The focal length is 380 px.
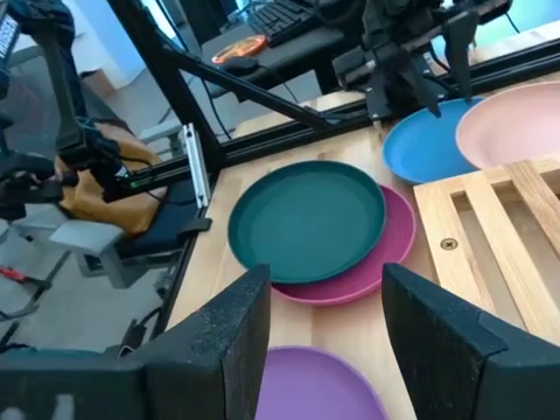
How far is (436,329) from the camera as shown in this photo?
0.07 metres

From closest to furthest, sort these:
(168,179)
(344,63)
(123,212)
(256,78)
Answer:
(344,63), (168,179), (256,78), (123,212)

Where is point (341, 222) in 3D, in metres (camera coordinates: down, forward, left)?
(0.015, 0.468, -0.076)

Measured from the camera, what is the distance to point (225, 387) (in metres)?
0.06

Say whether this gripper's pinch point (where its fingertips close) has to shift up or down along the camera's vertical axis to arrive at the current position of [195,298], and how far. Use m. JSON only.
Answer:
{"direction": "down", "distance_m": 0.096}

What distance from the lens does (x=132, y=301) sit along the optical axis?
1942 mm

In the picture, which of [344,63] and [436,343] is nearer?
[436,343]

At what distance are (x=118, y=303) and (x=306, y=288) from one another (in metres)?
1.81

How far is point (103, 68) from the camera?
192.65 inches

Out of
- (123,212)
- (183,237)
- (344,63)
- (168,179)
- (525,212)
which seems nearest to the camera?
(525,212)

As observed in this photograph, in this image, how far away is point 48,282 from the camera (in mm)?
2347

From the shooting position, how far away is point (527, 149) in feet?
1.40

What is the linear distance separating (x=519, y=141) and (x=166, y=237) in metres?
0.97

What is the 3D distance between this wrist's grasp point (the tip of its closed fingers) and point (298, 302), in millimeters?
334

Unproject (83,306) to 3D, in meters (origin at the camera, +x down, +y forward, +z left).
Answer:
(0.518, 2.067, 1.056)

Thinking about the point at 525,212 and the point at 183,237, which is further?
the point at 183,237

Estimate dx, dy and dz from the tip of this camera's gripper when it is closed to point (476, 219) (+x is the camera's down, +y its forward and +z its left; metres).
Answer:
(-0.013, 0.121, -0.107)

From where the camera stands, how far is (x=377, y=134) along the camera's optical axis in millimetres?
622

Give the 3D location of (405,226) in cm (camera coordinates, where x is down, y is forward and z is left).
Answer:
(2.0, 43.5, -14.6)

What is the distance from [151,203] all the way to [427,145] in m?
0.98

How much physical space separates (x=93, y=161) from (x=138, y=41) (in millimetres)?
276

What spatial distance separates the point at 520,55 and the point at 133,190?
764mm

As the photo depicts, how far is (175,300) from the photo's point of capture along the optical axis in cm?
51.4

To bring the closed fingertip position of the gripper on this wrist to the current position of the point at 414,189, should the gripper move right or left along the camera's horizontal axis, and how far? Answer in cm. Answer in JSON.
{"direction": "right", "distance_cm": 7.5}

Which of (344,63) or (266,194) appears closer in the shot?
(344,63)

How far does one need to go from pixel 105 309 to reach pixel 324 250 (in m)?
1.85

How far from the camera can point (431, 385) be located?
7.7 cm
